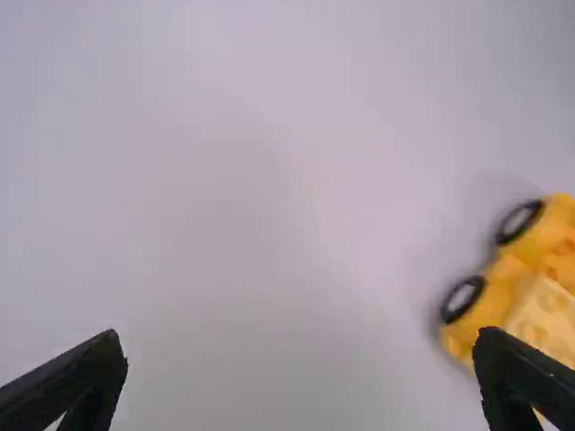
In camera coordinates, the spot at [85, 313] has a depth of 19.4 centimeters.
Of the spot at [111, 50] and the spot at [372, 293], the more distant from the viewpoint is the spot at [111, 50].
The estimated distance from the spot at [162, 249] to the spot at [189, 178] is 4.2 centimeters.
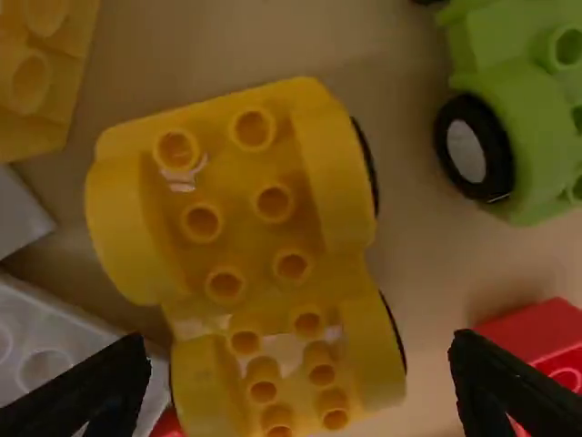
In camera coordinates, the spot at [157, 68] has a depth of 8.8 centimeters.
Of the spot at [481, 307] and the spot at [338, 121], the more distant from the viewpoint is the spot at [481, 307].
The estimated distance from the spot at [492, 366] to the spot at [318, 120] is 6.3 centimeters.
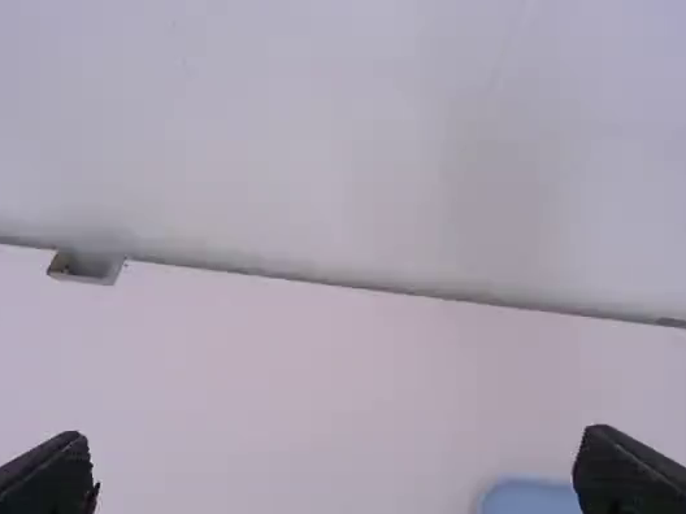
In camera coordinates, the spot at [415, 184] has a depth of 40.8 centimeters.
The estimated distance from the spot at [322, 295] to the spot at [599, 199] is 24.8 centimeters.
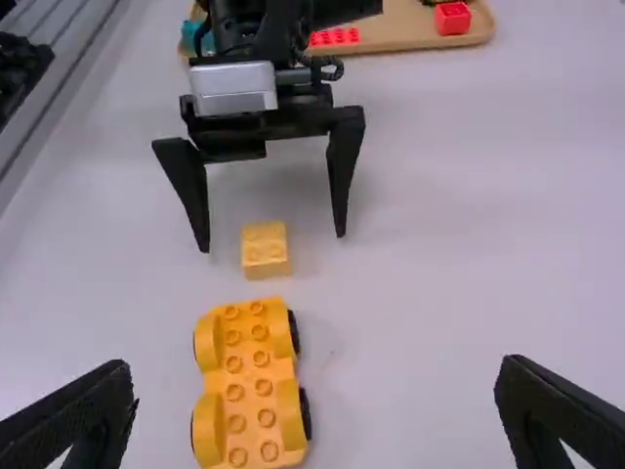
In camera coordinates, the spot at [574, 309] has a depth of 24.4 centimeters.
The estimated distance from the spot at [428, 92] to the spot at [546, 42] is 16.9 centimeters.
